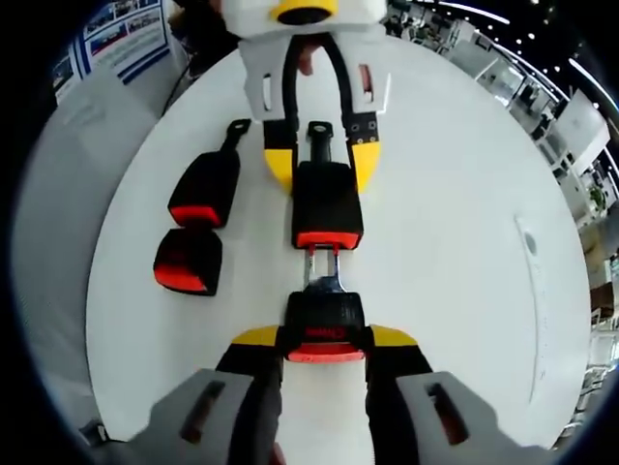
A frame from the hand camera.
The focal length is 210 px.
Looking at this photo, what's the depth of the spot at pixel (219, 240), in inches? I'd estimate 5.7 inches.
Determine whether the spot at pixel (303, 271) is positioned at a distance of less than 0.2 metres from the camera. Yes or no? yes
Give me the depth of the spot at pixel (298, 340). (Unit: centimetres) Roughly 10.8 centimetres from the viewpoint.
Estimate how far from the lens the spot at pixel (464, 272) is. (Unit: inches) Roughly 6.4 inches.
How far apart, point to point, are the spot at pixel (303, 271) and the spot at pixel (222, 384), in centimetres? The distance is about 10.6 centimetres.
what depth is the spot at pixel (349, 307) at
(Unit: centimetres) I'd say 12.0 centimetres.
